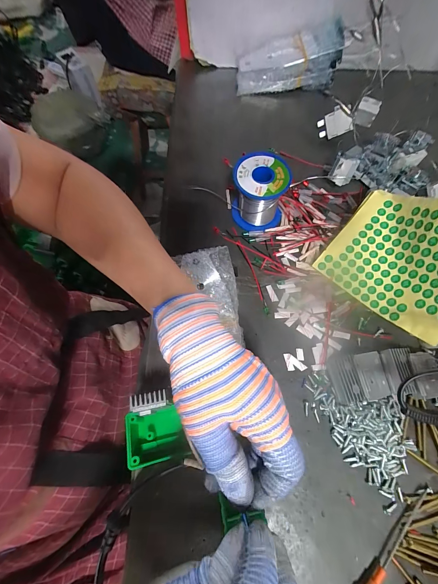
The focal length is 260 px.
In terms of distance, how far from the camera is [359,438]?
9.23 inches

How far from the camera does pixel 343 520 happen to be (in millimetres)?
214

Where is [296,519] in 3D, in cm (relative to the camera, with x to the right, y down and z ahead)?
(7.0, 20.6, 21.4)

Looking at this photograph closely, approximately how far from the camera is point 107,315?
39.8 cm

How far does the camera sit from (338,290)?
11.64 inches

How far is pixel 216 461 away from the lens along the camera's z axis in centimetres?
14.8

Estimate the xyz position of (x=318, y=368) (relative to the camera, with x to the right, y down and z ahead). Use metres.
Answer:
(0.107, 0.083, 0.264)

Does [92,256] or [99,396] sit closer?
[92,256]

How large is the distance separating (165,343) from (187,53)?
1.893 feet

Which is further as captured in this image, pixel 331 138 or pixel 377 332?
pixel 331 138

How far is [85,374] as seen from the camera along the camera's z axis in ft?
1.035

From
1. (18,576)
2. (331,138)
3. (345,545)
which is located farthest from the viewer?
(331,138)

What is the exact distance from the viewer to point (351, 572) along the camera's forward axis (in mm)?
199

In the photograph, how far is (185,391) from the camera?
15.4 centimetres

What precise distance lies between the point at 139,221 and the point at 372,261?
259 millimetres

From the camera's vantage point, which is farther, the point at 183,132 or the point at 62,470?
the point at 183,132

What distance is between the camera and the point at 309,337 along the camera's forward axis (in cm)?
27.9

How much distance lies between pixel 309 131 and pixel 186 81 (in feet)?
0.783

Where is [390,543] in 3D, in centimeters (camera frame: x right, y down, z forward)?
(15.1, 22.2, 20.4)

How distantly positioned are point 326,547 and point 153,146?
5.978 feet

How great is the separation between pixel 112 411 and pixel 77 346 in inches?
3.99

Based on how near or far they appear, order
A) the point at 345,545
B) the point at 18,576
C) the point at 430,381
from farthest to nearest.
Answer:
the point at 18,576 → the point at 430,381 → the point at 345,545

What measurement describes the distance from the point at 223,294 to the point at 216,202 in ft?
0.481
